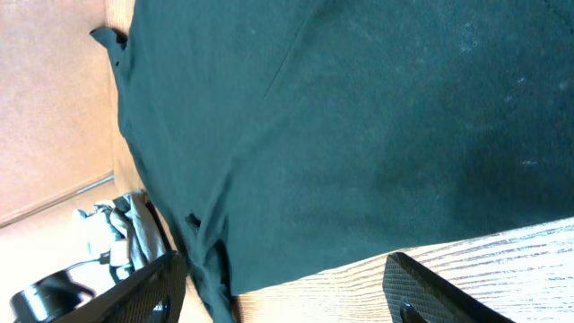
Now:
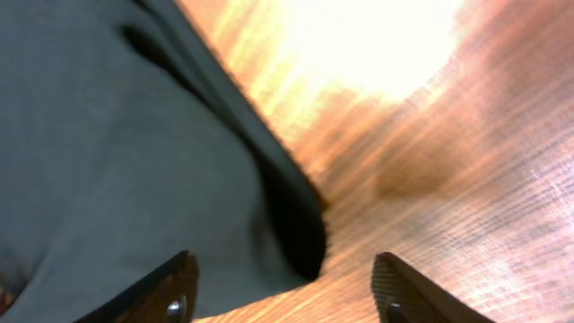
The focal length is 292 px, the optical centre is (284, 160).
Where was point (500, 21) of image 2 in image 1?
out of view
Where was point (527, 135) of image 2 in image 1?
out of view
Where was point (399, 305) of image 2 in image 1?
on the gripper
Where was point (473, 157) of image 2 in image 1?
out of view
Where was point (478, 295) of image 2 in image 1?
out of view
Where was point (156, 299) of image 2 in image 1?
on the gripper
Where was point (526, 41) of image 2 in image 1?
out of view
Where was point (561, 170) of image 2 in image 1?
out of view
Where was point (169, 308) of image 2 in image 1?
on the gripper
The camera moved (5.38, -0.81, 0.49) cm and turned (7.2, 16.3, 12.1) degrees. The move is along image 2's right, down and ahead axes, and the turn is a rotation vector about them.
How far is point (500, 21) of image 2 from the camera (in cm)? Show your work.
Match in image 1: out of view, so can't triangulate
Estimated depth ~ 7.7 cm
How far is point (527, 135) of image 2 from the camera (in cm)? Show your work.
Match in image 1: out of view, so can't triangulate
Estimated depth ~ 8.3 cm
